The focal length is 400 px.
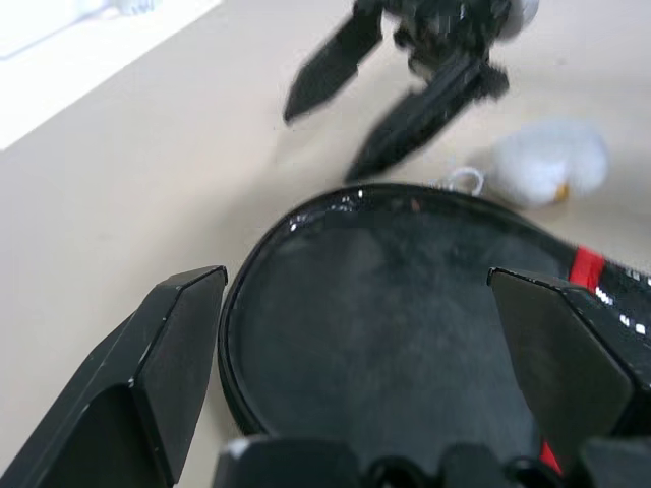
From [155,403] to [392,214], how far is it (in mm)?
195

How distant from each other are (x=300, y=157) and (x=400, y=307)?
13.8 centimetres

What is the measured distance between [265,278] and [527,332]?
14.9 cm

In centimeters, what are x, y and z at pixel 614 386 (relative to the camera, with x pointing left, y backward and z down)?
(-4.5, -6.1, 2.2)

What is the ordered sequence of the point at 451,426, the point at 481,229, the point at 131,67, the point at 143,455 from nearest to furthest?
the point at 143,455
the point at 451,426
the point at 481,229
the point at 131,67

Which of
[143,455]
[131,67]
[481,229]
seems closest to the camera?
[143,455]

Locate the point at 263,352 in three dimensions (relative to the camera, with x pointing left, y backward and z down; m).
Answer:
(0.028, -0.186, 0.050)

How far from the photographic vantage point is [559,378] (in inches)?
2.87

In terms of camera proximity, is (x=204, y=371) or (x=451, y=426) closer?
(x=204, y=371)

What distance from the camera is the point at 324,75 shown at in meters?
0.225

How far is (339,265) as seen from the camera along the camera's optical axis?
221mm

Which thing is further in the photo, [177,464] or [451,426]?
[451,426]

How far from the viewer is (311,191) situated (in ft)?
0.877

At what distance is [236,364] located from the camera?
0.584 ft

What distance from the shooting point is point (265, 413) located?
0.166 meters

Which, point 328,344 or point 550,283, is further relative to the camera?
point 328,344

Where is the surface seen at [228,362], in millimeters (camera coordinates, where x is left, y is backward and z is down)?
(43, -178, 52)

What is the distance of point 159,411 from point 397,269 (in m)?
0.170

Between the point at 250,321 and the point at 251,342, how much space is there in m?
0.011

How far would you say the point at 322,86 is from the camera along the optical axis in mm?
226

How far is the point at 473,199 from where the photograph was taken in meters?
0.231

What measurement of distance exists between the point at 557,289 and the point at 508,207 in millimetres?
187

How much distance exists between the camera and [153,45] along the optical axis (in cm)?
48.9
